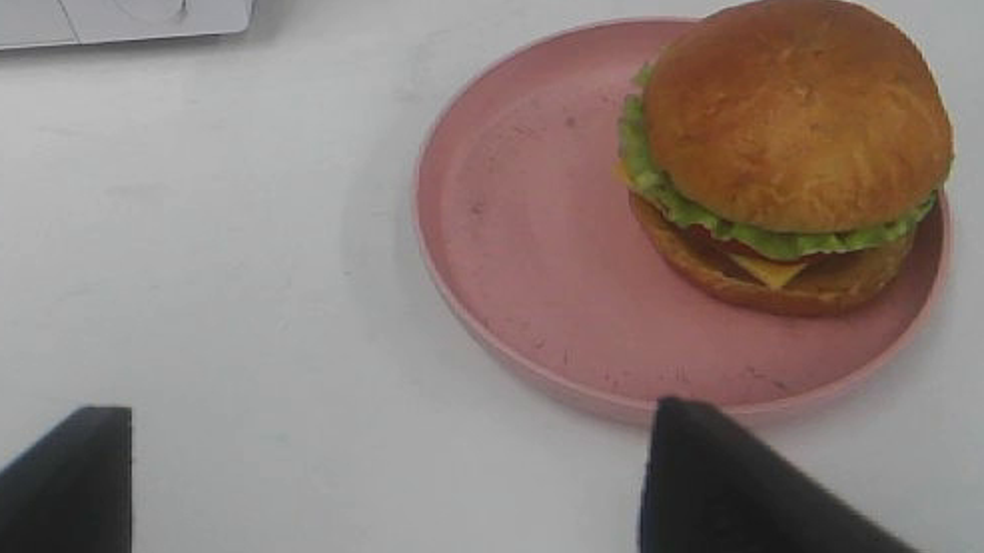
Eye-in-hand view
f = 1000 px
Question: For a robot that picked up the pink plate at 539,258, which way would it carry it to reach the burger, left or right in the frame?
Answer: right

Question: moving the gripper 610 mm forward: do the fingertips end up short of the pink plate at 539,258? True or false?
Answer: false

